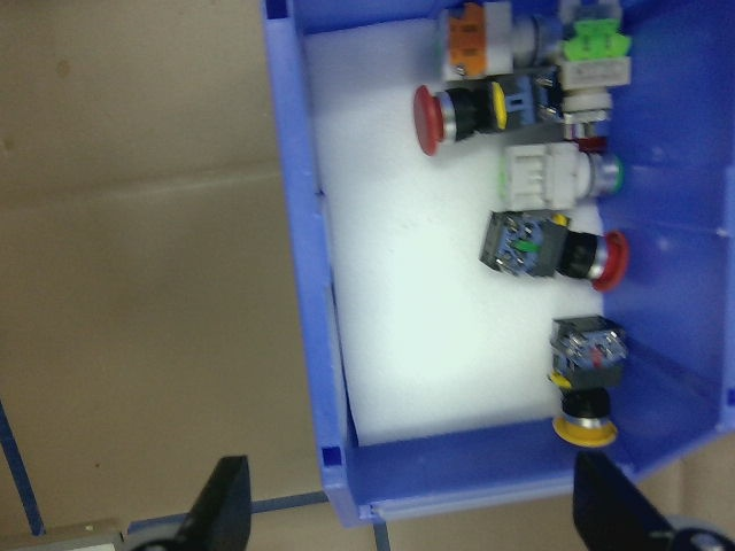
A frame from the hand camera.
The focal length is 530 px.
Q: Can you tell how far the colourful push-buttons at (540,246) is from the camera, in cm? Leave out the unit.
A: 30.7
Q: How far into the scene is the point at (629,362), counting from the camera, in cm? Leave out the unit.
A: 32.3
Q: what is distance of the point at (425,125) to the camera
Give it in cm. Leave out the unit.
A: 28.9
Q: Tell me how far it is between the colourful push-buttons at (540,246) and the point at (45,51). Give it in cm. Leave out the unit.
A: 31.4
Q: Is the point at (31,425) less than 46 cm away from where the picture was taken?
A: yes
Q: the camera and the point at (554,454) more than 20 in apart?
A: no
